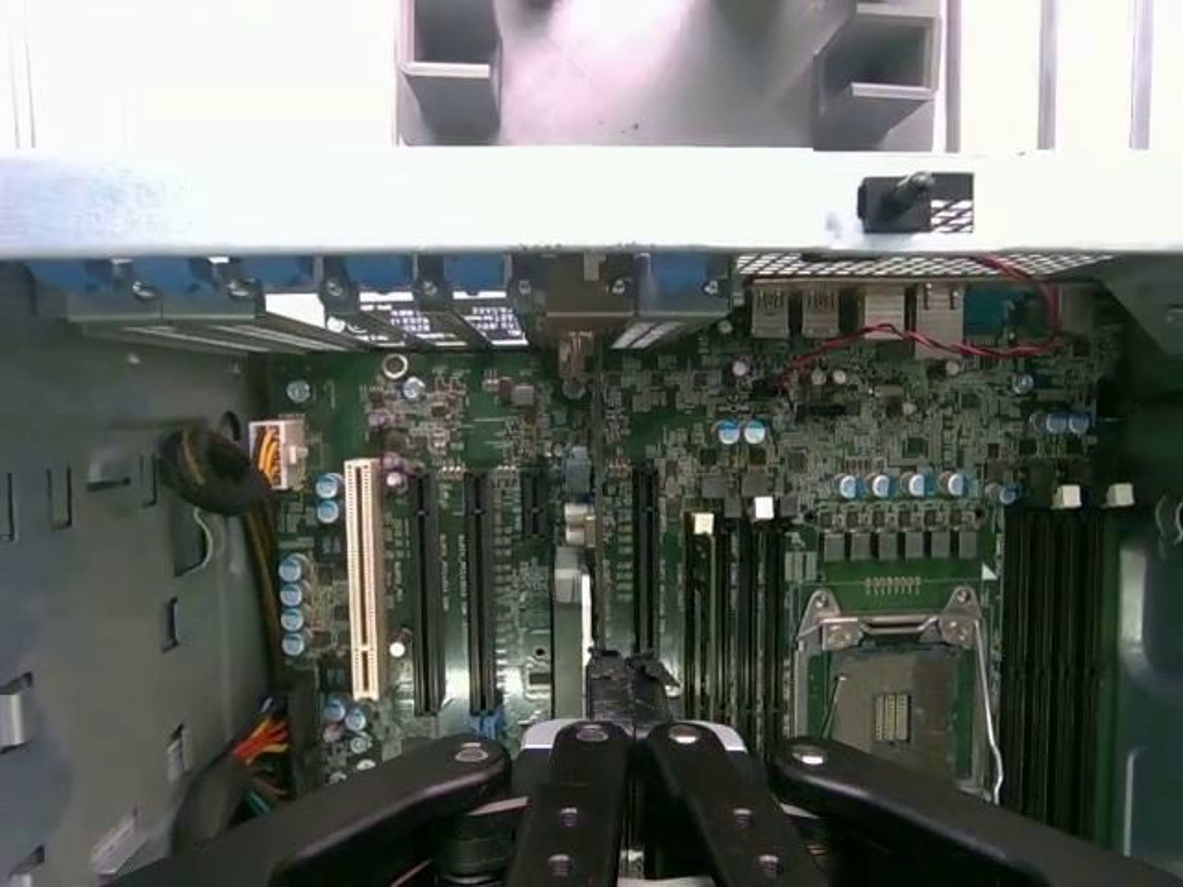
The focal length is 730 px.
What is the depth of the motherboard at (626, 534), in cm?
27.6
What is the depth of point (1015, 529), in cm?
27.5
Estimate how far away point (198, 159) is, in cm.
11.3
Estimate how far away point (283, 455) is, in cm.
24.3
